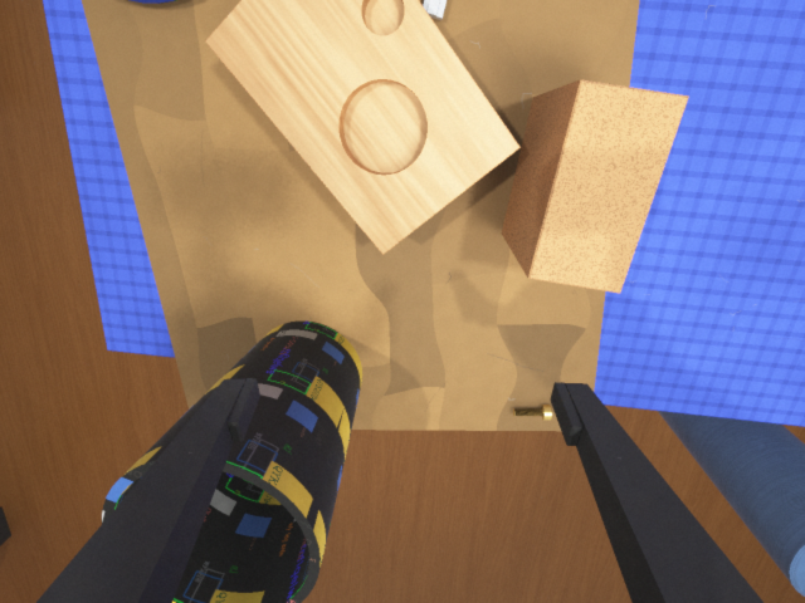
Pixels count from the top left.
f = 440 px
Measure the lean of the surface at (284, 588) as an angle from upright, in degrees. Approx. 2 degrees.
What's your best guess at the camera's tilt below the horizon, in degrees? Approx. 69 degrees.
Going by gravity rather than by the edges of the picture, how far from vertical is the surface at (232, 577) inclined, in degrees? Approx. 2 degrees.
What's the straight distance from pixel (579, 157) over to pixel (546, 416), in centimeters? Approx. 20.7 cm.
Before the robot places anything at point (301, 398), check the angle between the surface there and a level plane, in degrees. Approx. 87 degrees.
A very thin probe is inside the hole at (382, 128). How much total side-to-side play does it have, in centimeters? Approx. 4.3 cm.
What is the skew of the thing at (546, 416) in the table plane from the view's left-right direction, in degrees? Approx. 3 degrees.
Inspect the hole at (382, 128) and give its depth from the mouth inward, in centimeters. Approx. 1.2 cm.
